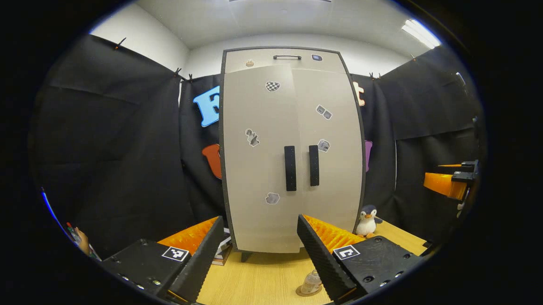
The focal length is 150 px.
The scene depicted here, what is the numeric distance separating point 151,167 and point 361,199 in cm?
112.0

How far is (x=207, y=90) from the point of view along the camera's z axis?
103.6cm

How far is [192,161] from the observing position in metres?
1.028

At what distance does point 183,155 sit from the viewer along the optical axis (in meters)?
1.012

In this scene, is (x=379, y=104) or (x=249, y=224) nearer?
(x=249, y=224)

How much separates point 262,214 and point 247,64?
2.115 ft

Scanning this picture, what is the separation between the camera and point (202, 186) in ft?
3.432

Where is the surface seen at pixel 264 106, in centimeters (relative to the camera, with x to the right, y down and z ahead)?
(-2.1, -16.5, 45.3)

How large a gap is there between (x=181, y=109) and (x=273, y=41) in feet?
4.895

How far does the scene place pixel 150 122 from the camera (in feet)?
2.333

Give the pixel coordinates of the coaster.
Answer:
[305, 292]

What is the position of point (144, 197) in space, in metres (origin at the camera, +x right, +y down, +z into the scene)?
(-0.743, 0.311, 0.612)

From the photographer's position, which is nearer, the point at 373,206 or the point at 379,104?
the point at 373,206

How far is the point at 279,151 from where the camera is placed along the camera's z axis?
18.05 inches

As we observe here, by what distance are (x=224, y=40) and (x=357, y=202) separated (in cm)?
237.5

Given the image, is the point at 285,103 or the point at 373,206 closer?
the point at 285,103

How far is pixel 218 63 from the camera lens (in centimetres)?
142.2

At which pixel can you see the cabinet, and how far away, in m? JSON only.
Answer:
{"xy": [291, 150], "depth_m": 0.445}

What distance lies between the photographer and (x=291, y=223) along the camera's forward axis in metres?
0.457
